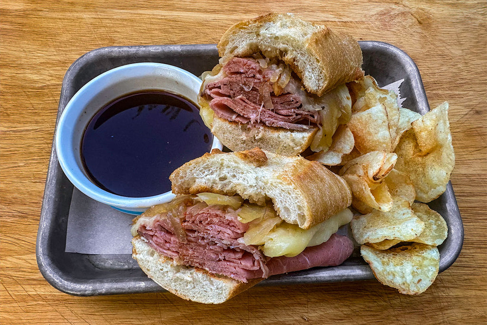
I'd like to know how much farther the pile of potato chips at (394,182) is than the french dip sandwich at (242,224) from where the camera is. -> About 1.5 inches
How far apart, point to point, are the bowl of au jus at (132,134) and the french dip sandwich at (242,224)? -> About 4.0 inches
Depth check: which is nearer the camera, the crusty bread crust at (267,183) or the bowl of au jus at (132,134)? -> The crusty bread crust
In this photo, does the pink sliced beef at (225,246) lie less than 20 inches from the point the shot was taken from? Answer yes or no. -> Yes
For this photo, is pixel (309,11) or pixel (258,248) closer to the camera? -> Pixel (258,248)
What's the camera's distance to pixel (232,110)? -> About 11.3 inches
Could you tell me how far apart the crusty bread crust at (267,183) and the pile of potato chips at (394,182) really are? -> About 3.4 inches
